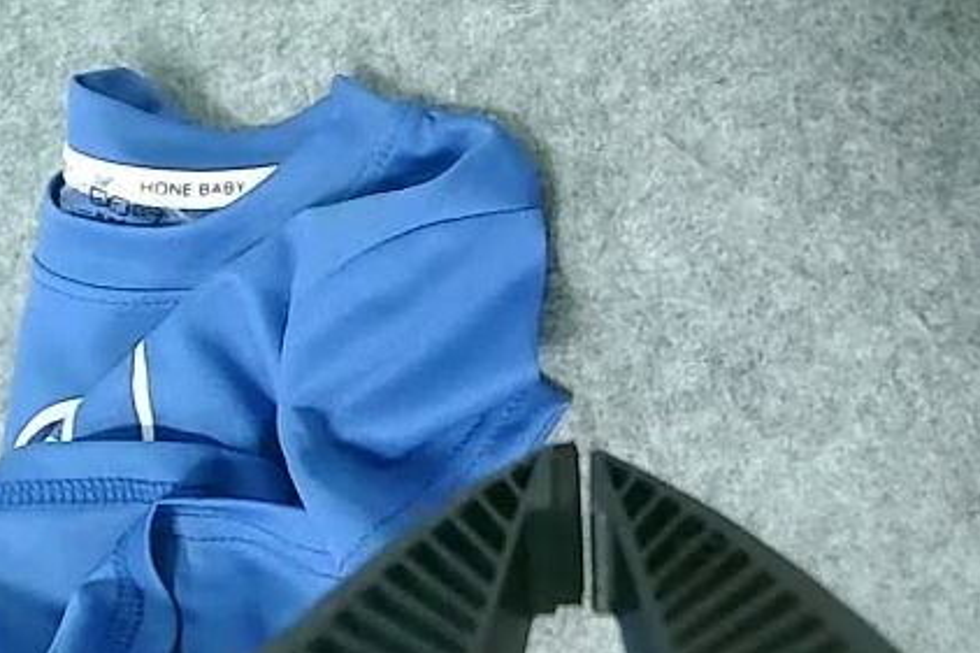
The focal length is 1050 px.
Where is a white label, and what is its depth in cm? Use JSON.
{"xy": [193, 189], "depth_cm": 28.8}
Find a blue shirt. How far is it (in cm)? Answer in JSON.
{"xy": [265, 375], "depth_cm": 28.1}
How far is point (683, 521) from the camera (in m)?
0.113
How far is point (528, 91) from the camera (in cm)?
28.1
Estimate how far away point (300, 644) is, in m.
0.093
